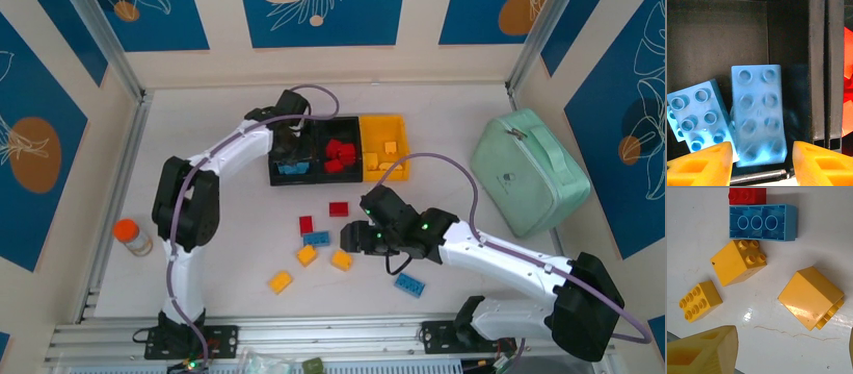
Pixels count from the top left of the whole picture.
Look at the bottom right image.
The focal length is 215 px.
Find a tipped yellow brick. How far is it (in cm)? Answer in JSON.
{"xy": [811, 298], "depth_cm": 16.4}
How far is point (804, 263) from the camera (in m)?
0.20
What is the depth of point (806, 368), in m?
0.21
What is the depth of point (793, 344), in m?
0.21
